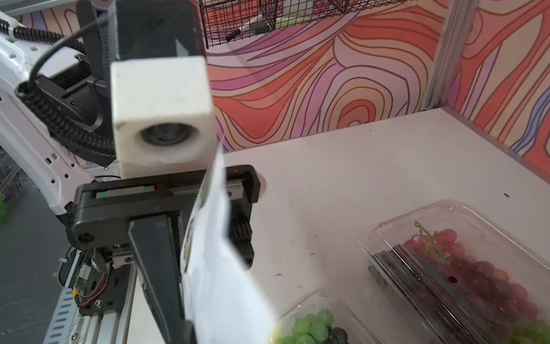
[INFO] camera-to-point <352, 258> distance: 473 mm
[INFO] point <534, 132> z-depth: 626 mm
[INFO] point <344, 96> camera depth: 770 mm
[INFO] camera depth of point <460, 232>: 439 mm
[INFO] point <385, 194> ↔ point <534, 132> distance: 292 mm
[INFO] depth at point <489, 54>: 677 mm
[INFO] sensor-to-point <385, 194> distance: 571 mm
